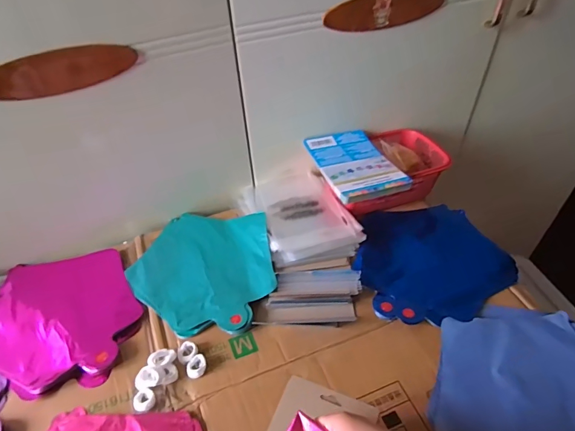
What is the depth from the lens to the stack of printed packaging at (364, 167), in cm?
65.2
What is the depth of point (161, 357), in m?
0.496
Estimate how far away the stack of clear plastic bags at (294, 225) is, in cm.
67.9
